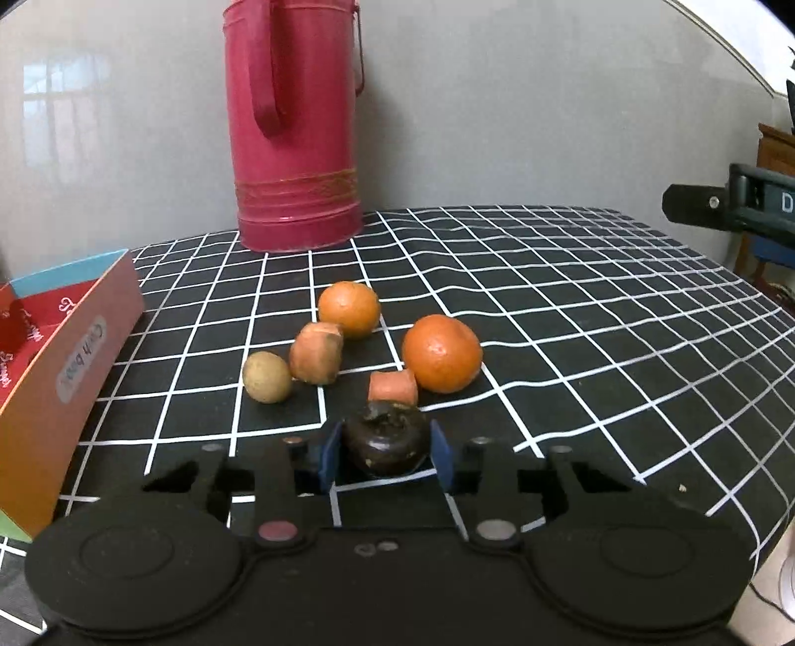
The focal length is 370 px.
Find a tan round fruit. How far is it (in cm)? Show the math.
Position in the image: (267, 375)
Edge pixels: (267, 351), (267, 404)
Size in the image = 404 − 351 = 53 px
Physical size ≈ 2.7 cm
Distance from the camera = focal length × physical size / size in the image = 370 × 2.7 / 53 = 18.8 cm
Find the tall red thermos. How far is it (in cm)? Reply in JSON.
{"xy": [292, 124], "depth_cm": 30.5}
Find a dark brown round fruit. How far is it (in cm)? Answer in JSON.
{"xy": [384, 440], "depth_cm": 13.3}
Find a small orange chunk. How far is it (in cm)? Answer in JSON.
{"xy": [392, 386], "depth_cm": 16.6}
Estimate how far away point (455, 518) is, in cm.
13.3
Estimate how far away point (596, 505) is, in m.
0.061
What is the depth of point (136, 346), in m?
0.236
